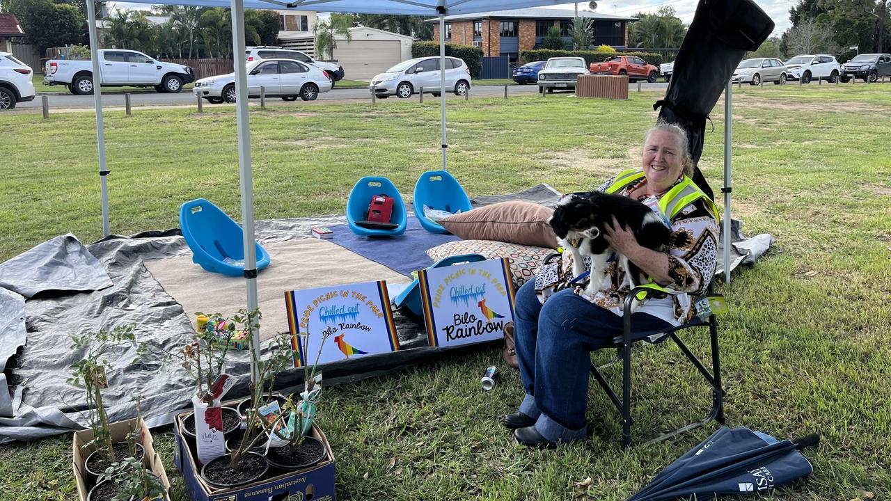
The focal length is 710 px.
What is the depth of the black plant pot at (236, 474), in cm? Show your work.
Endpoints: (201, 475), (268, 464)
Physical span ≈ 21.6 cm
Span in the image = √((268 - 201)² + (475 - 464)²) = 68 px
Distance = focal length × physical span / span in the image = 710 × 21.6 / 68 = 225.5 cm
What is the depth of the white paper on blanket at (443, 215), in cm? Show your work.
Endpoints: (422, 206), (463, 212)
Physical span ≈ 34.6 cm
Span in the image = √((463 - 422)² + (212 - 206)²) = 41 px
Distance = focal length × physical span / span in the image = 710 × 34.6 / 41 = 599.2 cm
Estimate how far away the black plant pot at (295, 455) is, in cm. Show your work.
Endpoints: (269, 463), (324, 446)
Physical span ≈ 19.3 cm
Span in the image = √((324 - 269)² + (463 - 446)²) = 58 px
Distance = focal length × physical span / span in the image = 710 × 19.3 / 58 = 236.3 cm
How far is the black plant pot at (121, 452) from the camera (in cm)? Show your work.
Endpoints: (87, 473), (141, 444)
Physical span ≈ 20.5 cm
Span in the image = √((141 - 87)² + (473 - 444)²) = 61 px
Distance = focal length × physical span / span in the image = 710 × 20.5 / 61 = 238.6 cm
